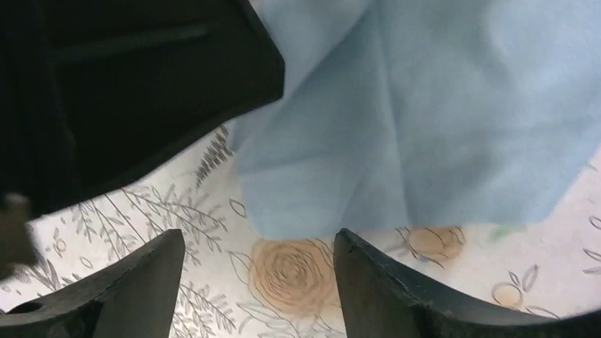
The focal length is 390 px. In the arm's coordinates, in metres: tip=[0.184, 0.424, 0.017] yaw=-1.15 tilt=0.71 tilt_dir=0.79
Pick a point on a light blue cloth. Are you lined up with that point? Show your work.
Light blue cloth: at (459, 93)
Spot straight below the gripper: (266, 229)
Error right in the image ≈ 0.068 m
Error up in the image ≈ 0.054 m
Image right, in the arm's axes = (cos(yaw), sin(yaw)) = (cos(-1.15), sin(-1.15)) = (0.408, -0.913)
Image up, in the arm's axes = (-sin(yaw), cos(yaw)) = (0.913, 0.408)
Move = error right · image right + error up · image up = 0.068 · (0.408, -0.913) + 0.054 · (0.913, 0.408) = (0.077, -0.040) m
Goal = tip + move = (0.184, 0.424) + (0.077, -0.040) = (0.261, 0.384) m
Distance to move = √(0.077² + (-0.040)²) = 0.087 m
Lined up (within 0.02 m)? 0.087 ≥ 0.02, so no
